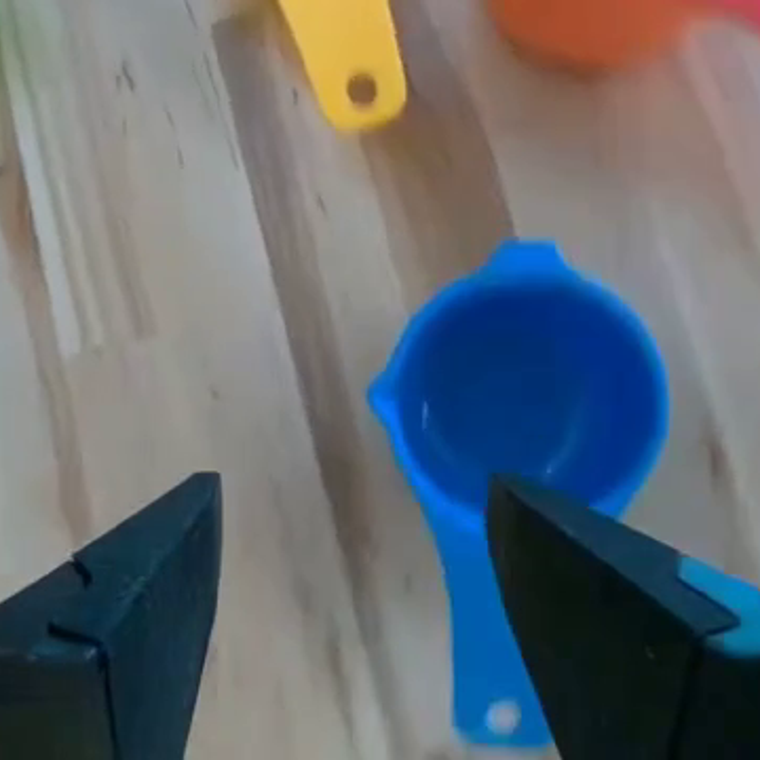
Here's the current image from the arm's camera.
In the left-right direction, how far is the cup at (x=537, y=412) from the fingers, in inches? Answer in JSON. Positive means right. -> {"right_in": 2.7}
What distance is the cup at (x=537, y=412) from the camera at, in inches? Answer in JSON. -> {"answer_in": 9.1}
